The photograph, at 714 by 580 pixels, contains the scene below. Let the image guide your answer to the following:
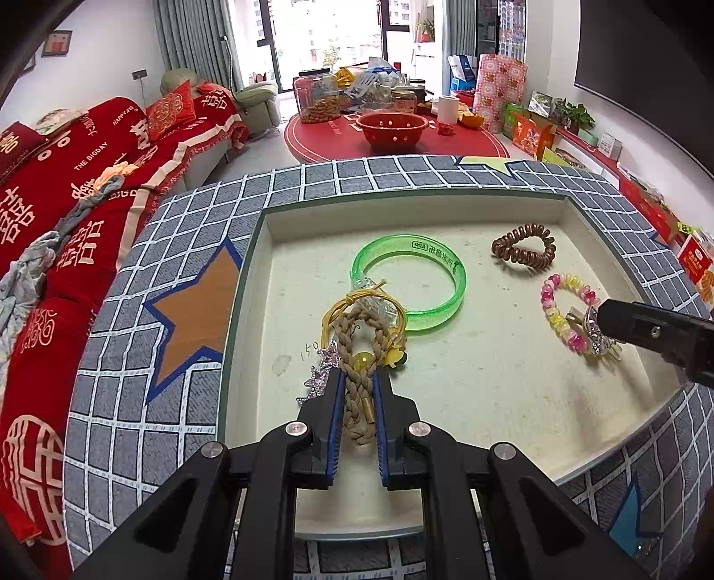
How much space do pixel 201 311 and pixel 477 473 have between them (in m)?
0.203

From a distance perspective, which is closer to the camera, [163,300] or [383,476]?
[383,476]

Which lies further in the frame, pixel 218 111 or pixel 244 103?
pixel 244 103

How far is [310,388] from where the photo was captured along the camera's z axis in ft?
0.475

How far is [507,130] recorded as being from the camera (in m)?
1.802

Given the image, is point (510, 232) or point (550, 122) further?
point (550, 122)

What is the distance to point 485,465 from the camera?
2.52 inches

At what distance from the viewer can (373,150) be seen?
61.9 centimetres

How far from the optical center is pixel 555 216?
21.6cm

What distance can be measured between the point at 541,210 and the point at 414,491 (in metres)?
0.256

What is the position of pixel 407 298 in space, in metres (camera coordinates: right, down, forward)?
(0.030, -0.005, 0.177)

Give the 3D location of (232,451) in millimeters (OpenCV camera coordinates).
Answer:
(-40, 46, 71)

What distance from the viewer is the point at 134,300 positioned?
201 mm

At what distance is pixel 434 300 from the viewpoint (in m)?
0.175

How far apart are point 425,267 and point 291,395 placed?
0.408 feet

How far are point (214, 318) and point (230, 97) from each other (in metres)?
2.211

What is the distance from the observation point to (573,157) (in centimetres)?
130.0
